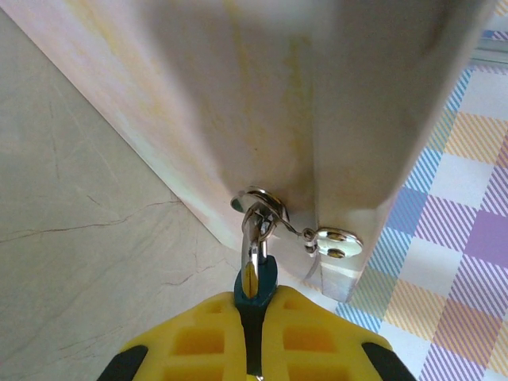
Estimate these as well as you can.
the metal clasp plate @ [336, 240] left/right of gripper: right
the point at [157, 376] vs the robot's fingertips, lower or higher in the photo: lower
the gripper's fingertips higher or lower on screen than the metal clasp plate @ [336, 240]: lower
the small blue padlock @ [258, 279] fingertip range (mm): 17
